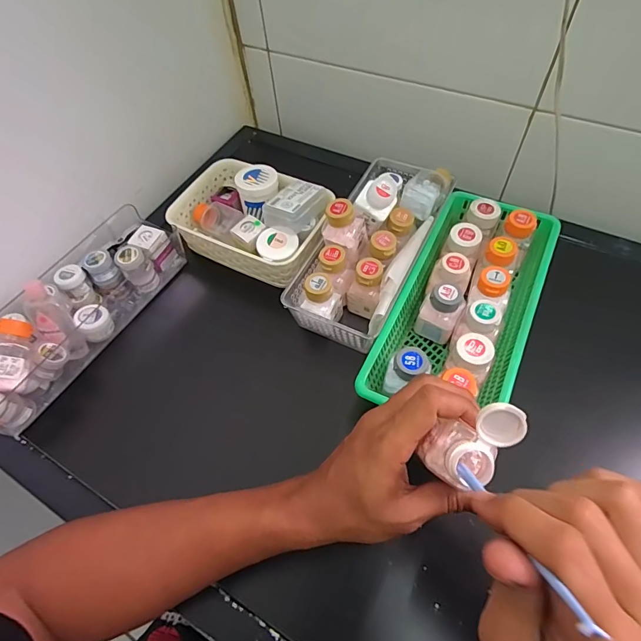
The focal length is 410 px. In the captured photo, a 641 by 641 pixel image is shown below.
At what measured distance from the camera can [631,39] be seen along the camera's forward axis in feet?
3.776

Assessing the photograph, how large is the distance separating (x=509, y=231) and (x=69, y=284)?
512 mm

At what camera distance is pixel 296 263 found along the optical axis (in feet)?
1.596

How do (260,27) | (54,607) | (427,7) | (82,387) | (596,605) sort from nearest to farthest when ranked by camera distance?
(596,605)
(54,607)
(82,387)
(260,27)
(427,7)

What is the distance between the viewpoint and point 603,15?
116.4 cm

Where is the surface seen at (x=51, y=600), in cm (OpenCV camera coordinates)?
(-19.2, 20.0, 29.0)

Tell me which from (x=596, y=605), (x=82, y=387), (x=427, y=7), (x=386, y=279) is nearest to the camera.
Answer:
(x=596, y=605)

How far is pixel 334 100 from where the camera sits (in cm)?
75.4

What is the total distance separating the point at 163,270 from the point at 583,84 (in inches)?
56.42

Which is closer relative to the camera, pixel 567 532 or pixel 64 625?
pixel 567 532

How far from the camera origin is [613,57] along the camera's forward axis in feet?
3.921

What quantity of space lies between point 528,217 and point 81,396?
55.6 centimetres

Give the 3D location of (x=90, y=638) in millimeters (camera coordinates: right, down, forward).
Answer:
(-177, 244, 311)

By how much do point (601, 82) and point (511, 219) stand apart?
1.193m

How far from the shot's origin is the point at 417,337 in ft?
1.519

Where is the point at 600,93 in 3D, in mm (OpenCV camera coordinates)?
(871, -707, 1262)

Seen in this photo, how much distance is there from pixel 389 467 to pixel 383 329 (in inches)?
6.44

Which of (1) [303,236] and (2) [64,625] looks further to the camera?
(1) [303,236]

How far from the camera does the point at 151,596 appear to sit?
0.306 m

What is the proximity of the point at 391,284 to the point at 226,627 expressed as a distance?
1.102ft

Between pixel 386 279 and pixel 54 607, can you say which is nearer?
pixel 54 607

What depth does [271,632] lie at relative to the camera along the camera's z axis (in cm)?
33.0

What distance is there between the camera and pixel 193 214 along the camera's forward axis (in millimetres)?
557
